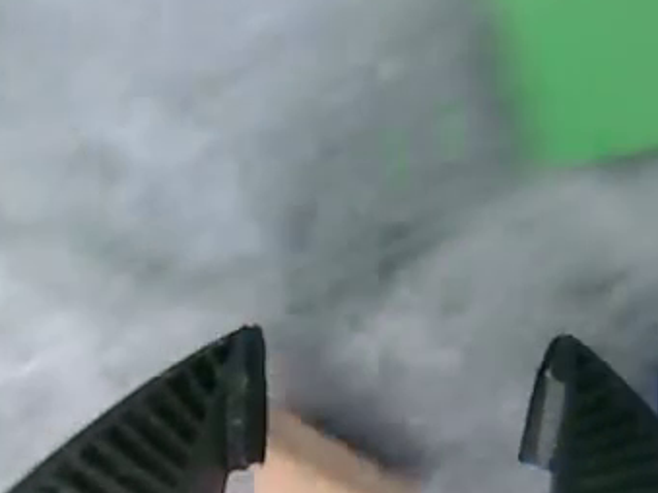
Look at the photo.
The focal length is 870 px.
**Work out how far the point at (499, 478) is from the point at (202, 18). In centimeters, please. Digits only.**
8.5

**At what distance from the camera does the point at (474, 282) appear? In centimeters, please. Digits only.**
12.0

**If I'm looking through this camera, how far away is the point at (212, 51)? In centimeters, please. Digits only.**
10.4

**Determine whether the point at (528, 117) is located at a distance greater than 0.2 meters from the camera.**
no

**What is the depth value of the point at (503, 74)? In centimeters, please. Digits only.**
10.3

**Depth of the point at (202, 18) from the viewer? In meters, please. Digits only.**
0.102

